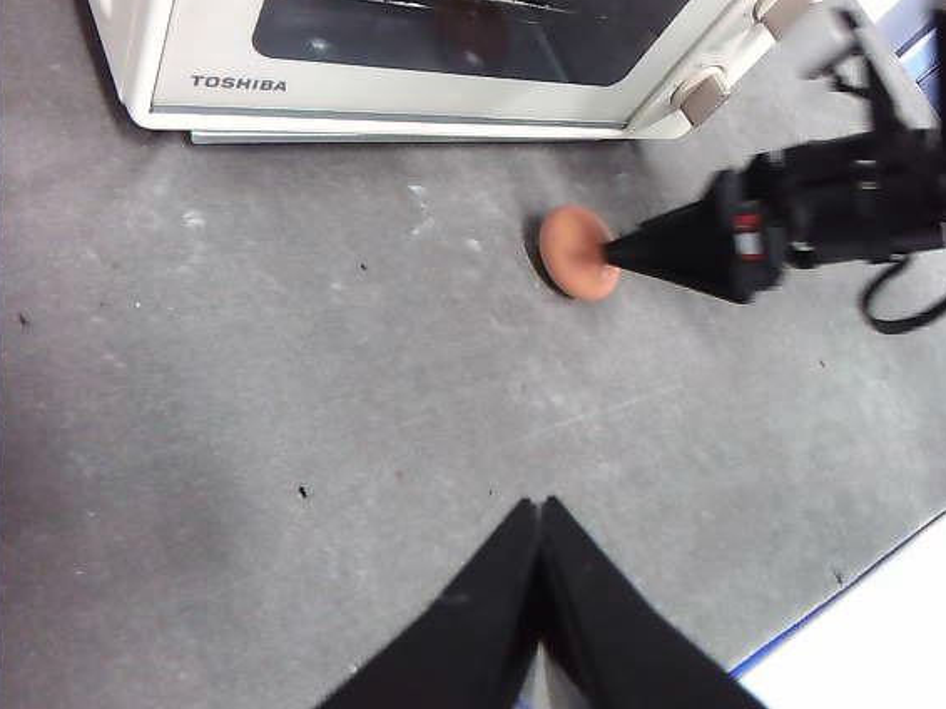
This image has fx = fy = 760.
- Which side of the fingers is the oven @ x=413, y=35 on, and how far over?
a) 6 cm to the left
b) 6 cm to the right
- a
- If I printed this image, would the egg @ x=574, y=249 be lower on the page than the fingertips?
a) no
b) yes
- a
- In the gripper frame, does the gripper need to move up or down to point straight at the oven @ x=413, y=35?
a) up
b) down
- a
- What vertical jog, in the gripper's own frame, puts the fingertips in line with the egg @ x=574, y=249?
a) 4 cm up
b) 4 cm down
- b
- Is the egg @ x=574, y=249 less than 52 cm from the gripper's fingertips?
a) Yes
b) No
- a
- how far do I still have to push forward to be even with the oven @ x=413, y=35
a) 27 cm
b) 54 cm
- a
